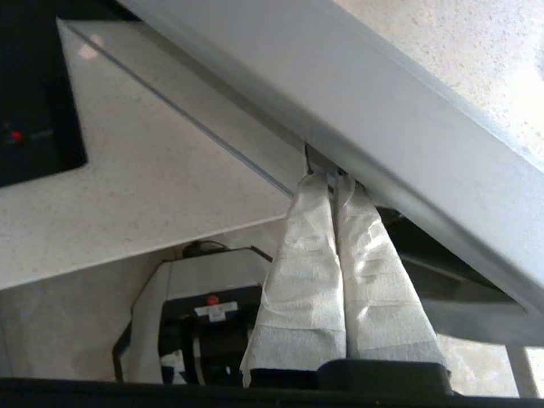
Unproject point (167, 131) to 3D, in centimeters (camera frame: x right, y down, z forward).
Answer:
(-10.7, -7.5, 38.2)

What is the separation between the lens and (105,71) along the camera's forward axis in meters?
0.39

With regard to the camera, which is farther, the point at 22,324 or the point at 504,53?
the point at 22,324

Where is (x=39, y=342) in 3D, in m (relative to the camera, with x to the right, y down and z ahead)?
(-0.822, 0.491, 1.331)

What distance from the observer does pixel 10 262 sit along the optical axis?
0.38m

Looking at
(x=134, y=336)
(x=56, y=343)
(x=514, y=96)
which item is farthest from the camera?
(x=56, y=343)

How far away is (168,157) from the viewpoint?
0.38m

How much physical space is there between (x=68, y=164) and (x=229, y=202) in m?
0.17

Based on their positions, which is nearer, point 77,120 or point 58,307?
point 77,120

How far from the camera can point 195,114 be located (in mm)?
382

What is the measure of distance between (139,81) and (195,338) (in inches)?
32.90

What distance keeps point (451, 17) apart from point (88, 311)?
4.562 ft

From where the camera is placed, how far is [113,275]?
130.9 cm

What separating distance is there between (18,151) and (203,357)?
82.2cm

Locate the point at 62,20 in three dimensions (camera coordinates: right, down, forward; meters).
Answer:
(-0.215, -0.189, 0.385)

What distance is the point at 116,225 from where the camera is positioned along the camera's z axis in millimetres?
379

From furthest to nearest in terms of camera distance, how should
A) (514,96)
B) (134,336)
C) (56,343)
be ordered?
(56,343)
(134,336)
(514,96)

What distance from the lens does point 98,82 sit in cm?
38.5

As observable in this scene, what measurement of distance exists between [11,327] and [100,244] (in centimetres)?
128.0

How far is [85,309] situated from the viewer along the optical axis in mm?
1323

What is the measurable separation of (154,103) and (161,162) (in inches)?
2.43

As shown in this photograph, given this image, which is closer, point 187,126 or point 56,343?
point 187,126

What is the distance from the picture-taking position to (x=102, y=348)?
1319mm
